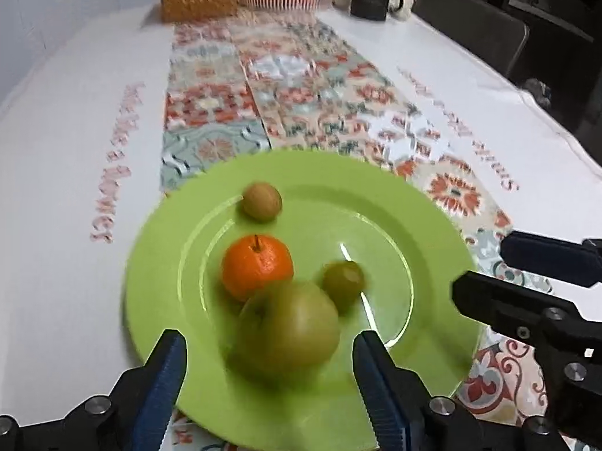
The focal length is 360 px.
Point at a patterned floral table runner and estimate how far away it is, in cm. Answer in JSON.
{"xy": [274, 102], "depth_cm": 37.2}
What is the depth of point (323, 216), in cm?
25.3
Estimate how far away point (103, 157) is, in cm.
31.1
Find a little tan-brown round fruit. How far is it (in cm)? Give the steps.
Position in the image: (262, 200)
Endpoints: (242, 193), (280, 212)
Span in pixels = √((280 − 242)² + (212 − 193)²) = 42 px
Physical span ≈ 2.9 cm
Depth = focal length × physical span ÷ span in pixels = 360 × 2.9 ÷ 42 = 24.9 cm
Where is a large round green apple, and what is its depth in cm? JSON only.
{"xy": [289, 330], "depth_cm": 14.9}
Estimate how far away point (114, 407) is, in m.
0.075
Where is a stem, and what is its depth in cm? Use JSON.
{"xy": [257, 244], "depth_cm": 19.1}
